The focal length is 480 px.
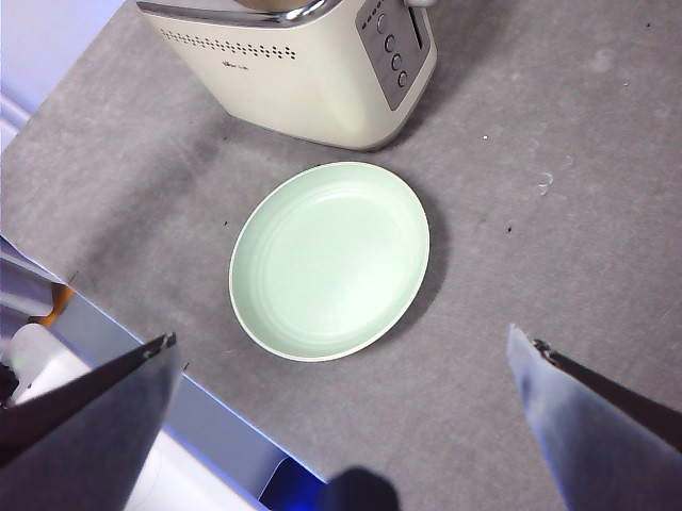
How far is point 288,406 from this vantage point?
41.8 centimetres

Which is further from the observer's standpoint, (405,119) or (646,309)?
(405,119)

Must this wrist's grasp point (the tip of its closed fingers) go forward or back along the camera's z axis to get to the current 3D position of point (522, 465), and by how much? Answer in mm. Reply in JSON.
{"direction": "forward", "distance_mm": 203}

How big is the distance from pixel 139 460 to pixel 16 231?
27.00 inches

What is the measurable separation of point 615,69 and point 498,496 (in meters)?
0.379

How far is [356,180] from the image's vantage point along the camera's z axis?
0.472m

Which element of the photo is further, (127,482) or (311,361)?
(311,361)

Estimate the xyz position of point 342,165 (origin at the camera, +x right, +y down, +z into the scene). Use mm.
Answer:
(-7, -88, 475)

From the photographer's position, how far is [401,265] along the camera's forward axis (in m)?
0.424

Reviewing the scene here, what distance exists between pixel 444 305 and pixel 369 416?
0.110 m

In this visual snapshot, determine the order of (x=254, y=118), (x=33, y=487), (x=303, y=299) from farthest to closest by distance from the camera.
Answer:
(x=254, y=118), (x=303, y=299), (x=33, y=487)

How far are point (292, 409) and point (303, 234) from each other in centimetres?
16.8

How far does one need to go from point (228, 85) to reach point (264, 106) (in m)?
0.041

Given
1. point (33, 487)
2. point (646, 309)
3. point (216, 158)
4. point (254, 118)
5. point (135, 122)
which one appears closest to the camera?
point (33, 487)

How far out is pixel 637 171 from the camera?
392mm

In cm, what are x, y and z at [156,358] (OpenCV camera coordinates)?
(-4.5, 2.4, 11.2)

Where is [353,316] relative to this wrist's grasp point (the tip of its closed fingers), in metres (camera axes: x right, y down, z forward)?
(0.003, 0.030, 0.290)

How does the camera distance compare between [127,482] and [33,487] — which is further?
[127,482]

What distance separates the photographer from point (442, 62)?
0.516 meters

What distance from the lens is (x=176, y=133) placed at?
625mm

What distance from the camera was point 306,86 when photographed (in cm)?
41.1

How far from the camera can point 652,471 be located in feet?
0.271

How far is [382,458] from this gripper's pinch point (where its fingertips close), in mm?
273

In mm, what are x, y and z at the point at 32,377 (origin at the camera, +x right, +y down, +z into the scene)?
(-355, 139, 540)

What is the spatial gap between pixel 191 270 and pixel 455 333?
0.293 metres

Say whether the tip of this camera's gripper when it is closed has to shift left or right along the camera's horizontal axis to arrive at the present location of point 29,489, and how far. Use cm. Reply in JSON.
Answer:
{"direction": "left", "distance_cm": 5.0}

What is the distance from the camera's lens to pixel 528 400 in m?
0.124
